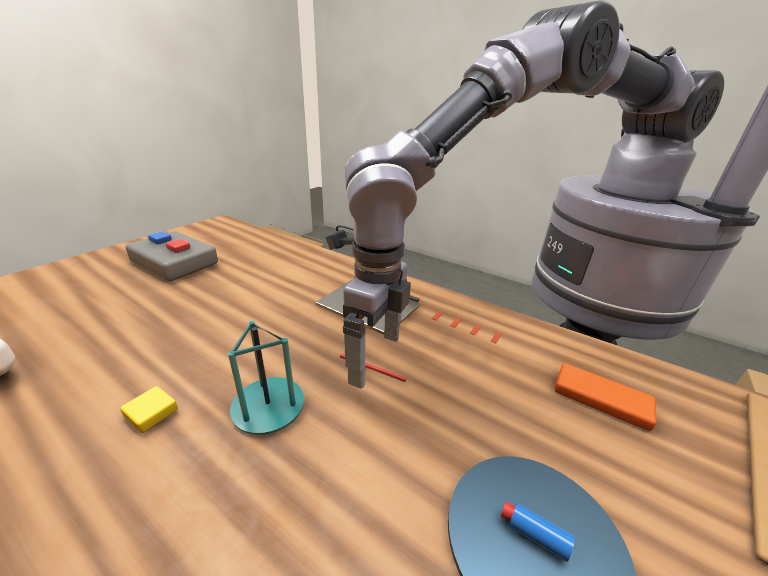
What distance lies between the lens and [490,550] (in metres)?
0.35

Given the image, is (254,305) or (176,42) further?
(176,42)

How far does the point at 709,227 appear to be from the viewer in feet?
1.96

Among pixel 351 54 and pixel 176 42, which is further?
pixel 351 54

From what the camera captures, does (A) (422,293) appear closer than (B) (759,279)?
Yes

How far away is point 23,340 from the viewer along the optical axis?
1.968 ft

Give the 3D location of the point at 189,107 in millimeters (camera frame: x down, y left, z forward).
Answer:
(-1007, 1085, 1945)

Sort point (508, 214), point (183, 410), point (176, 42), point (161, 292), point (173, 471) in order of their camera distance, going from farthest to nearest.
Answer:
point (508, 214) → point (176, 42) → point (161, 292) → point (183, 410) → point (173, 471)

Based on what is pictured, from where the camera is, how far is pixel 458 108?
1.337ft

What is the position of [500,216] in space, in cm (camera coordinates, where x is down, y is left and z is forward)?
(-47.4, -77.2, 230.9)

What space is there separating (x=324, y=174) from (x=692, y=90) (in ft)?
8.87

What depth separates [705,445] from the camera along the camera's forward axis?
472mm

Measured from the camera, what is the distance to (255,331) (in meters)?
0.43

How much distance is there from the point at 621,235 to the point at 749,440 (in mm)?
356

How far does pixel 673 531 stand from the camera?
37.6 cm

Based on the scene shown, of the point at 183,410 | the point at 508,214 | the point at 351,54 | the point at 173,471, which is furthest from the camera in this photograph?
the point at 351,54

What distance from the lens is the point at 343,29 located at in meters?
2.39

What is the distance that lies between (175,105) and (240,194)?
624 millimetres

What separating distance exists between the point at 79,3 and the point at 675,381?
239.2cm

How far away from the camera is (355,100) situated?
2.55 meters

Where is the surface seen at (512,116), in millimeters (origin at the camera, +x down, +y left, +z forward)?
(-1002, -751, 2037)

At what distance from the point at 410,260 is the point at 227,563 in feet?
7.87

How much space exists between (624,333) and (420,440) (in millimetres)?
530
